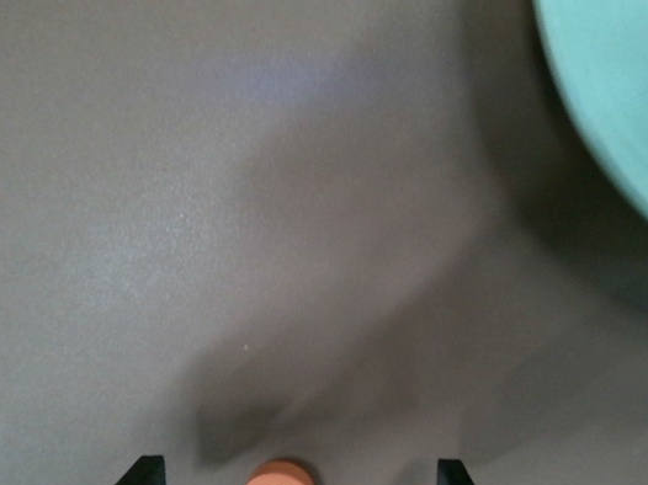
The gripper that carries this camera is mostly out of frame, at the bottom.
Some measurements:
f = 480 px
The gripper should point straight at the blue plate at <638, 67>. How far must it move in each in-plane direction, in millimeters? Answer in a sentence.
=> For a straight-on approach to the blue plate at <638, 67>, shift the end effector 93 millimetres right and 126 millimetres up.
